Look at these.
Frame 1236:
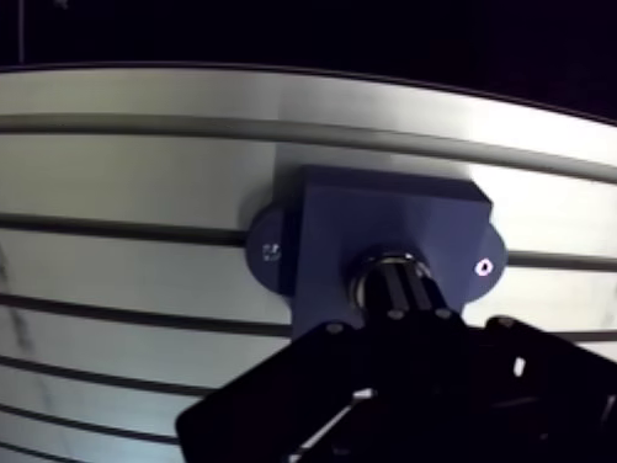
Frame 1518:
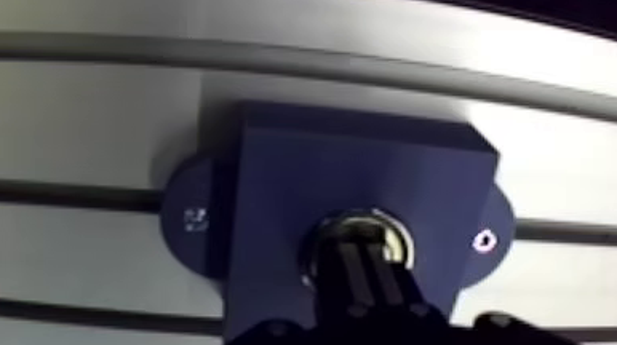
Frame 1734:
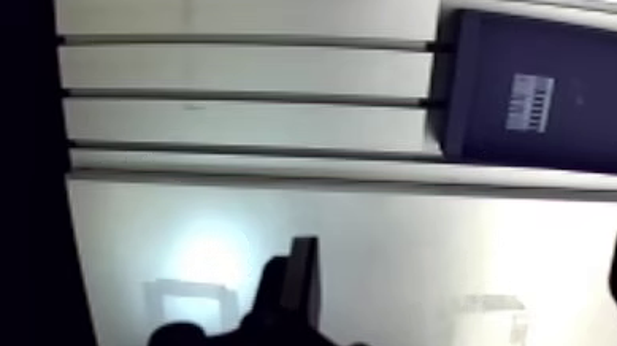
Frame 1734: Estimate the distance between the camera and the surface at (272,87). Roughly 0.519 metres.
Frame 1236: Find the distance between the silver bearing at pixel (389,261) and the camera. The silver bearing at pixel (389,261) sits about 0.174 metres away.
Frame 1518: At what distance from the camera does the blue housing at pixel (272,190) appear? Its depth is about 0.170 metres.
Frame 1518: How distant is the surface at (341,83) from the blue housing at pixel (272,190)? Somewhere around 0.041 metres.
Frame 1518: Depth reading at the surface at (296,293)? 0.185 metres.
